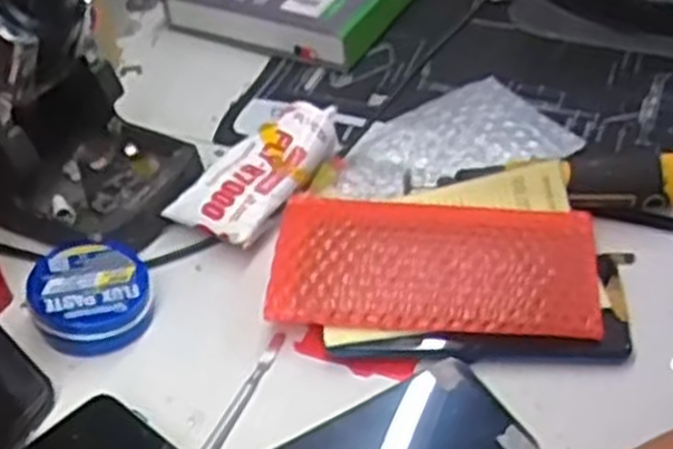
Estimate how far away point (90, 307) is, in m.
0.473
